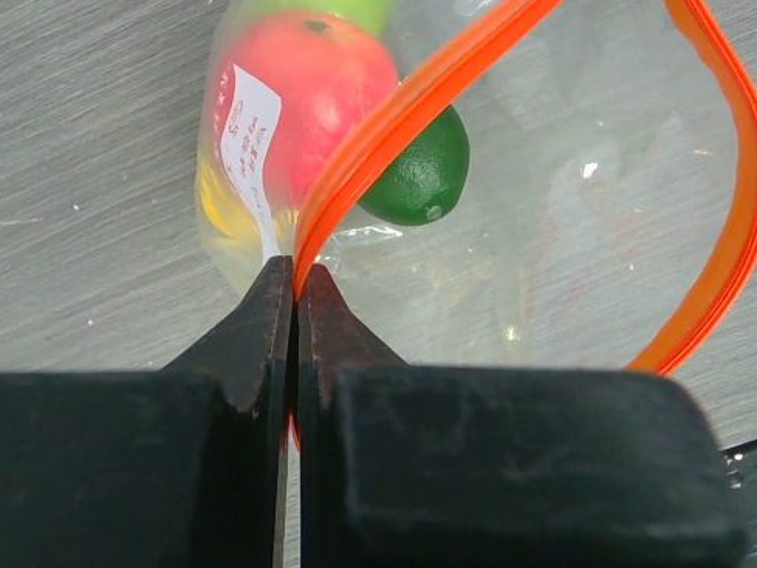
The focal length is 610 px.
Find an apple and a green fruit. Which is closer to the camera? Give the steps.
Apple: pixel (328, 71), depth ≈ 21.9 cm
Green fruit: pixel (418, 188), depth ≈ 27.2 cm
Compare the depths: 21.9 < 27.2
Closer: apple
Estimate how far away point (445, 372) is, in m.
0.035
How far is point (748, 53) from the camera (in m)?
0.338
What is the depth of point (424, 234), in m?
0.361
